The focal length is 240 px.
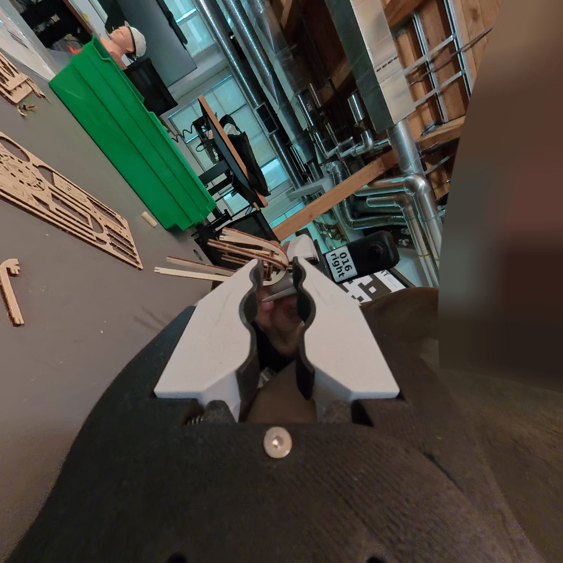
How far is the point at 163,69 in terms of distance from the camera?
4403mm

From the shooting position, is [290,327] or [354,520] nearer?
[354,520]

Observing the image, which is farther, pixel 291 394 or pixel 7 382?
pixel 291 394

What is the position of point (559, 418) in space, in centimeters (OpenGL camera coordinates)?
(17.5, -8.6, -14.9)

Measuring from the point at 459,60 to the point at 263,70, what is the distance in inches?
131.16

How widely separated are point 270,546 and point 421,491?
2.8 cm

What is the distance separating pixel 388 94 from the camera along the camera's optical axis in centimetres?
225.6

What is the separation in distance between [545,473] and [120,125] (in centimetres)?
60.4

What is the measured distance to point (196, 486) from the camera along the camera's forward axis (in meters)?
0.044

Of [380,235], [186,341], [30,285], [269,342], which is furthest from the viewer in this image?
[269,342]

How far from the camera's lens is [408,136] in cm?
244.3

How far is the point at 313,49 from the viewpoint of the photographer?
3626 millimetres

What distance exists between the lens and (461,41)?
85.16 inches

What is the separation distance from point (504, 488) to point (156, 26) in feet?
21.341

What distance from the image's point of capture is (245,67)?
4.943m

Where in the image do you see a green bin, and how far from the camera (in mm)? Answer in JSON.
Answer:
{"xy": [137, 146], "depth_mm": 401}

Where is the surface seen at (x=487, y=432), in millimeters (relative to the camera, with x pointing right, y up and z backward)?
(135, -99, -155)

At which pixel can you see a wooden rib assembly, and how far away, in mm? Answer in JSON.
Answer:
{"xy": [252, 248], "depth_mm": 158}

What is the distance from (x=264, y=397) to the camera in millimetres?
247
